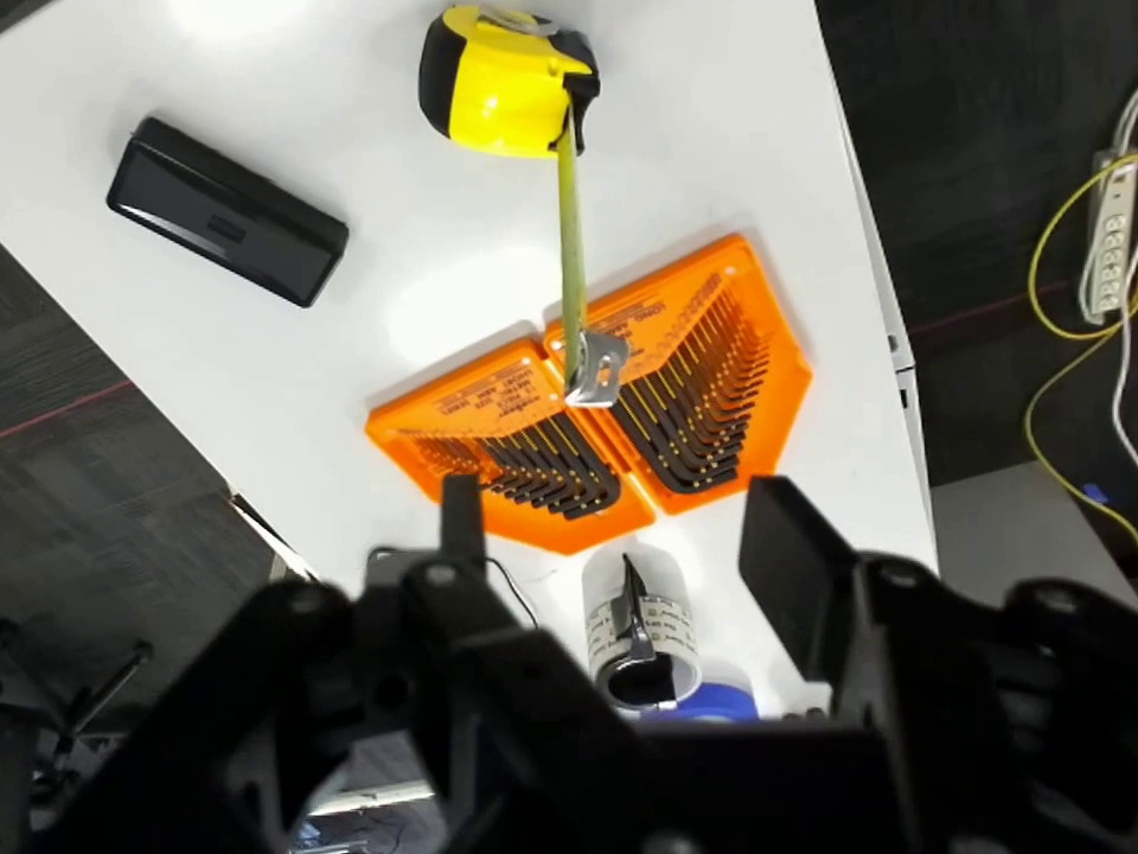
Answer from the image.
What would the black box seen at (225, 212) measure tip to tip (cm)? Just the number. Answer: 12.1
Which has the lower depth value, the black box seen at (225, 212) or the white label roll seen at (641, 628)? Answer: black box
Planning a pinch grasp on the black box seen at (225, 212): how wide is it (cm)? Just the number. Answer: 5.3
